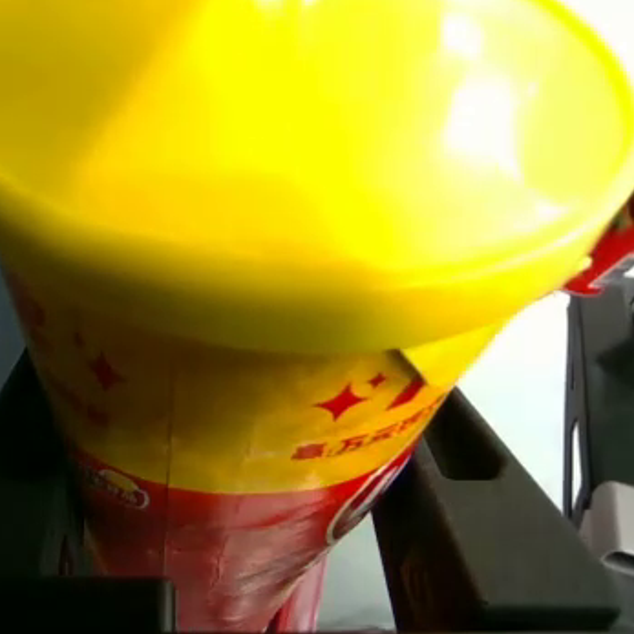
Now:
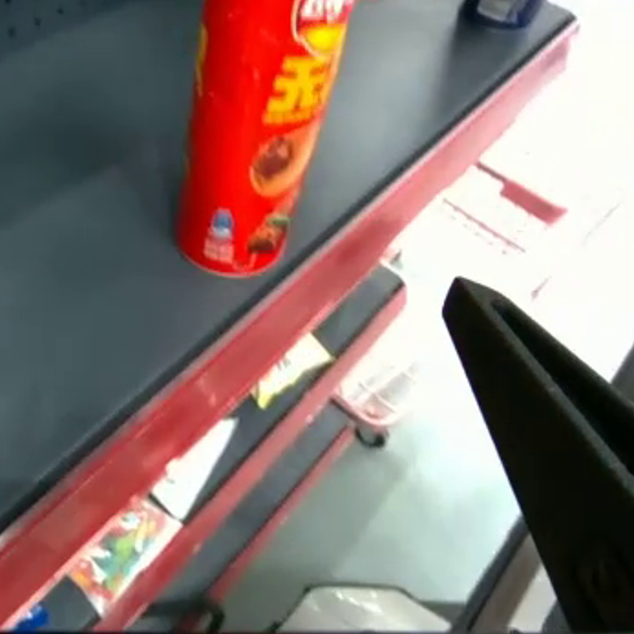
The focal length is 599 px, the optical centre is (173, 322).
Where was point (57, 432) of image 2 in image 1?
out of view
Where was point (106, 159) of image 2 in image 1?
out of view
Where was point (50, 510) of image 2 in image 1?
out of view
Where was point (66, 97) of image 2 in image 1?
out of view
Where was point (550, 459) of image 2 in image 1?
on the gripper
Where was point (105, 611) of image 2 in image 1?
out of view
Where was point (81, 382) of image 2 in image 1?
out of view
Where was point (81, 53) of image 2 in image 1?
out of view
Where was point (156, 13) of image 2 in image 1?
out of view
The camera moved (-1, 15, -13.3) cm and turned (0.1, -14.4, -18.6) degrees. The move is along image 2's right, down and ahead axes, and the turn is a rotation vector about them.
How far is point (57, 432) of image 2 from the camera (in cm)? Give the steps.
Match in image 1: out of view, so can't triangulate
Depth ≈ 28.6 cm
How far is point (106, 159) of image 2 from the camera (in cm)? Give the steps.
Match in image 1: out of view, so can't triangulate
Depth ≈ 40.6 cm
